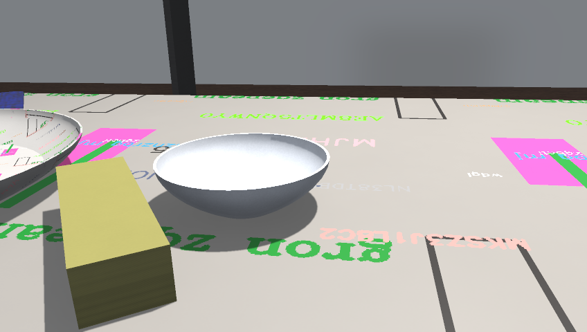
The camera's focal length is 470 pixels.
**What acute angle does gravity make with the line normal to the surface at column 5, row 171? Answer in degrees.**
0 deg

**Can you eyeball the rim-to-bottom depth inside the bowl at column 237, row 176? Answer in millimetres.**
24 mm

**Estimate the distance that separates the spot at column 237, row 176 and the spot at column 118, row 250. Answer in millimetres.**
119 mm

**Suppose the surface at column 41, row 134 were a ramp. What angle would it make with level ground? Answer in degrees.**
33 deg

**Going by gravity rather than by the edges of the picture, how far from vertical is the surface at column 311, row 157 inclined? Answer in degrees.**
32 deg

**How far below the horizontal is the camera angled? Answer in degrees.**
20 deg

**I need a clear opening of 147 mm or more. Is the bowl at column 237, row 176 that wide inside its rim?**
No

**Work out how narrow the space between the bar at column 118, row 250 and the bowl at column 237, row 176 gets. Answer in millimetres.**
9 mm

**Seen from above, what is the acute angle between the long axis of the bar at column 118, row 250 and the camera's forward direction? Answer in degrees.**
27 deg

